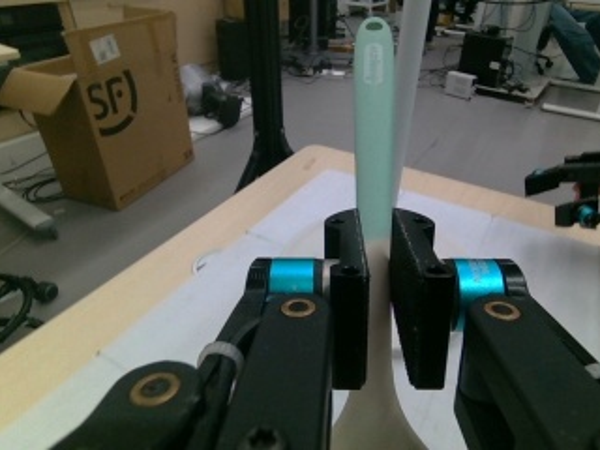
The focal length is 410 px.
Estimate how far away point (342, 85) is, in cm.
318.9
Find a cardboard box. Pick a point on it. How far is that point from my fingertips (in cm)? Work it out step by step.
Where the fingertips would meet: at (370, 252), depth ≈ 11.4 cm
Cardboard box: at (102, 96), depth ≈ 144.2 cm
Ahead = object depth - fingertip depth = 144.2 - 11.4 = 132.8 cm
Right of the fingertips ≈ -84.3 cm
Down from the fingertips ≈ -46.7 cm
Total distance = √(ahead² + right² + down²) = √(132.8² + (-84.3)² + (-46.7)²) = 164.1 cm
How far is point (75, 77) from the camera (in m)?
1.335
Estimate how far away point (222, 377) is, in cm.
6.1
